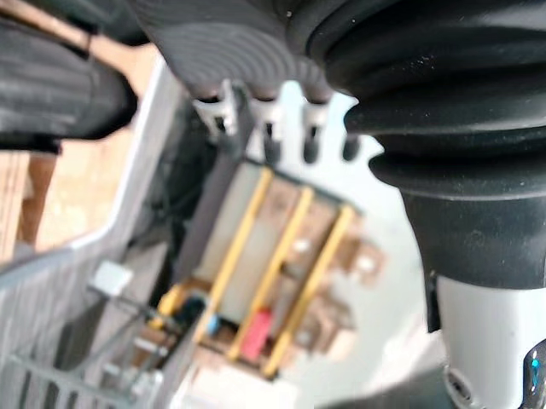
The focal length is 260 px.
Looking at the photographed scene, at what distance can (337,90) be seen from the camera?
0.255ft

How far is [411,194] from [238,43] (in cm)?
7.0

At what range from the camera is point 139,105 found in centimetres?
48.8

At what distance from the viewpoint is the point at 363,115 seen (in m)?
0.063

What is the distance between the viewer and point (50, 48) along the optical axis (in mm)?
289

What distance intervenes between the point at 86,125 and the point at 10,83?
0.438 ft

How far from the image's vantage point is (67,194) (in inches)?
18.15

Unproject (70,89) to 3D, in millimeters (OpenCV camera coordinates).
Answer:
(-272, -158, 332)

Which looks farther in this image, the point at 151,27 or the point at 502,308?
the point at 151,27

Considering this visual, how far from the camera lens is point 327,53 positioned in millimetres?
62

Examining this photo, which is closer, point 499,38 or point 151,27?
point 499,38

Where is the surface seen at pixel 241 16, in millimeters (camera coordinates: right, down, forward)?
(-11, -55, 73)

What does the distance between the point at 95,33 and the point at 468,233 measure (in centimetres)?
48.0

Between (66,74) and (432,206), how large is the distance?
1.404ft

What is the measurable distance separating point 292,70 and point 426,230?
0.246 feet

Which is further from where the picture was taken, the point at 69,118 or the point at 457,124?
the point at 69,118

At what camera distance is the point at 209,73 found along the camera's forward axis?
9.6cm

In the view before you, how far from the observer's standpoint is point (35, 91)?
0.951ft

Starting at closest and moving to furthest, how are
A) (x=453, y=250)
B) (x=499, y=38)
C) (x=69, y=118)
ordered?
(x=499, y=38) → (x=453, y=250) → (x=69, y=118)

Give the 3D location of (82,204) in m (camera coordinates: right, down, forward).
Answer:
(-0.393, -0.015, 0.511)

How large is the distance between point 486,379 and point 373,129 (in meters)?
0.066

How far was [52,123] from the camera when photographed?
333mm

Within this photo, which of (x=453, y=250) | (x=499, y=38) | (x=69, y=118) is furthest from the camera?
(x=69, y=118)
